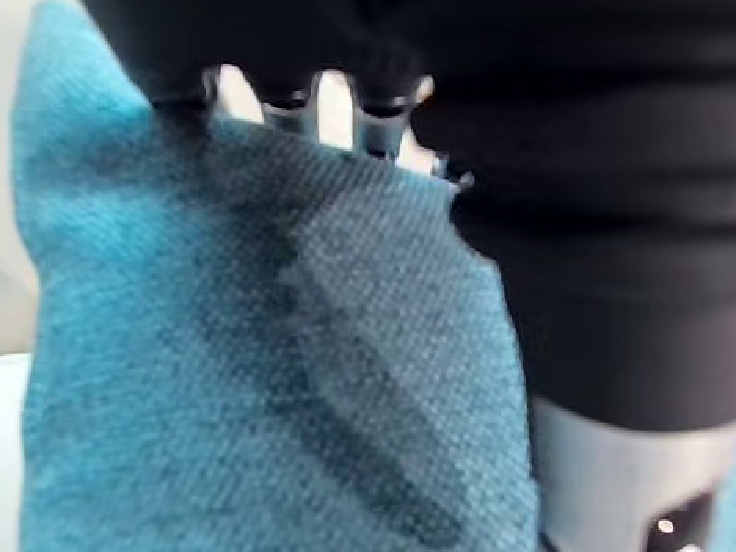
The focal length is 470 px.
**which one closer to camera, the spot at [399, 237] or the spot at [526, 377]? Tell me briefly.**
The spot at [526, 377] is closest.

**Which one is farther, camera-wise: the spot at [437, 209] or the spot at [104, 416]? Tell me briefly.**
The more distant is the spot at [437, 209].

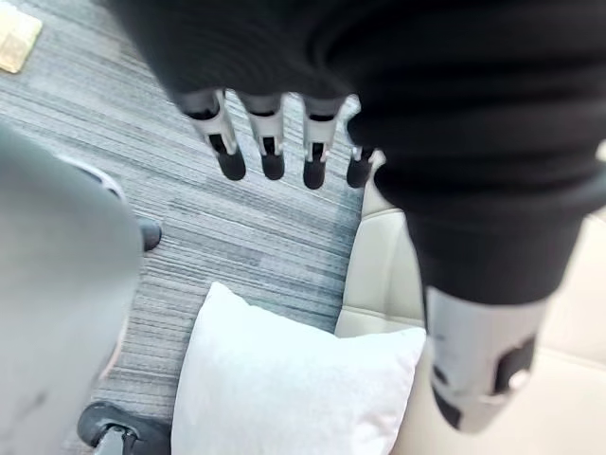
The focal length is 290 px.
**which one closer to camera, the spot at [42, 279] or the spot at [112, 373]? Tell me briefly.**
The spot at [42, 279] is closest.

**Which one is farther, camera-wise: the spot at [200, 228] or the spot at [408, 391]? Tell me briefly.**
The more distant is the spot at [200, 228].

